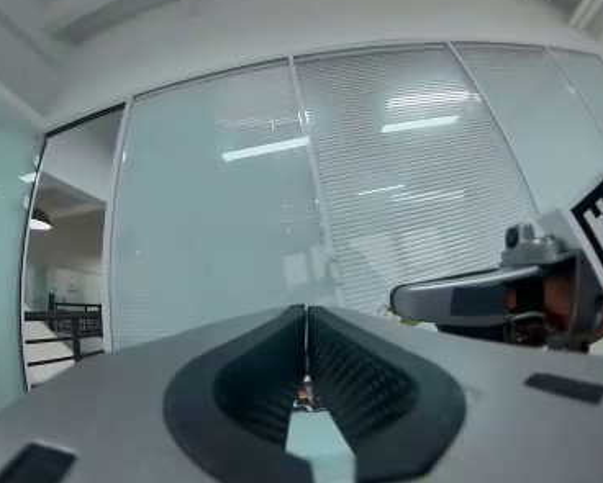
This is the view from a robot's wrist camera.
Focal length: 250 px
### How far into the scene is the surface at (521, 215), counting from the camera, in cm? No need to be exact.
100 cm.

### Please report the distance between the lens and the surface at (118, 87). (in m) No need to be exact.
1.33 m.

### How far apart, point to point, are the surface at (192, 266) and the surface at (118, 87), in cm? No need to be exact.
148 cm.

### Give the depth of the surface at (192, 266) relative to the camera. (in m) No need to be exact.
1.12 m.

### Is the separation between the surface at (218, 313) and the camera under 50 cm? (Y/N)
N.

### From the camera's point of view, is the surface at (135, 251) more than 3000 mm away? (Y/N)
N.

